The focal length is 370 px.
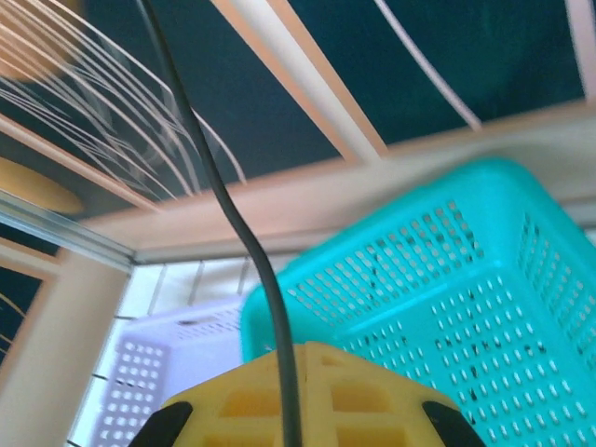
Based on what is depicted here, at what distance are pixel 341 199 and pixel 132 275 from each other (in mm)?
478

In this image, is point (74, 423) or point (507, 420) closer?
point (507, 420)

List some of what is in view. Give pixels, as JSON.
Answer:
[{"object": "black cable", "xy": [252, 252]}]

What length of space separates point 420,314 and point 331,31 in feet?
0.844

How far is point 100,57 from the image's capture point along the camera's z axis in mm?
286

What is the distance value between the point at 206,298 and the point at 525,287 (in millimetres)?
408

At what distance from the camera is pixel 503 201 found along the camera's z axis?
10.48 inches

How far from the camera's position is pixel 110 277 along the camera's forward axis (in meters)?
0.747

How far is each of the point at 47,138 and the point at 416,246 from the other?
0.417m

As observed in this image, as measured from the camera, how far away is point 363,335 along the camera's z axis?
14.72 inches

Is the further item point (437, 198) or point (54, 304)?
point (54, 304)

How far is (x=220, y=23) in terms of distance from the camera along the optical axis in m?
0.239

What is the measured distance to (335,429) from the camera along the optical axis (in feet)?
0.186

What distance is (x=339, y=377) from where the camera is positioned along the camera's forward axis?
0.072m

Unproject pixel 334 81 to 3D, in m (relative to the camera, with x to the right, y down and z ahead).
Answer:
(0.027, -0.105, 0.264)

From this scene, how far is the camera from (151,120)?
0.348m

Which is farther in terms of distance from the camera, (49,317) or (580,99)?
(49,317)

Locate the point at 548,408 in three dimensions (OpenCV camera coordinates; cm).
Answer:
(18.2, 13.2, 26.5)
